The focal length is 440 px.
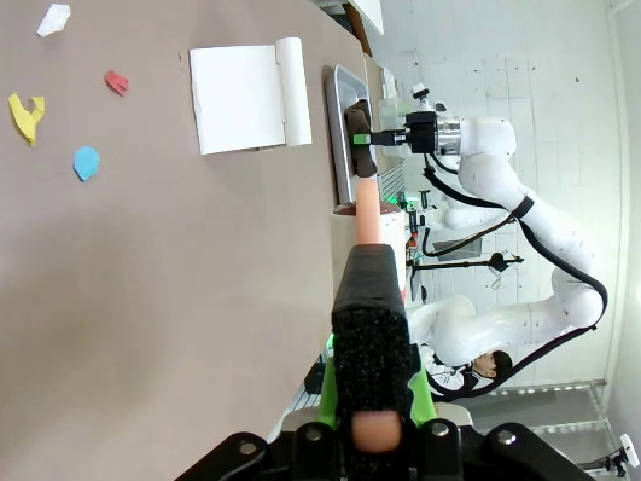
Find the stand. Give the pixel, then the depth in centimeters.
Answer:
(244, 98), 40.4 centimeters

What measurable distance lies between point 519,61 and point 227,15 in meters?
3.41

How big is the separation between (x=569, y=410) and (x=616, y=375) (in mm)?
606

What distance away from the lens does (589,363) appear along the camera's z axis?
3.67m

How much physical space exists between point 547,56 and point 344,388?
382.0 centimetres

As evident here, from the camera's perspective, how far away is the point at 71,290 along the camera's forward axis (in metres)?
0.25

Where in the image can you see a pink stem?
(368,210)

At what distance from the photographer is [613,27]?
280.7 centimetres

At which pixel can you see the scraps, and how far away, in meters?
[24,115], 0.210 meters

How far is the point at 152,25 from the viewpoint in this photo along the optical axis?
0.32m

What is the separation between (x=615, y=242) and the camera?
327.6 centimetres

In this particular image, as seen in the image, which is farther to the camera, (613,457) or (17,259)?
(613,457)

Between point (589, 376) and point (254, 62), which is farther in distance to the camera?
point (589, 376)

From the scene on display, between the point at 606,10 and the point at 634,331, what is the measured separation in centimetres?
278.8

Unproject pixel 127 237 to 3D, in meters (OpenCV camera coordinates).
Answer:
(-0.143, -0.002, 0.303)

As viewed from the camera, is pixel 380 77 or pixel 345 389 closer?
pixel 345 389

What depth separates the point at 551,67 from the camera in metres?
3.07

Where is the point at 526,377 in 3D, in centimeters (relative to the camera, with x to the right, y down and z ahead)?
(206.2, 138.5, 392.1)

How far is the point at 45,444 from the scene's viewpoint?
8.19 inches

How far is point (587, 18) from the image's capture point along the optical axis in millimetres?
2863
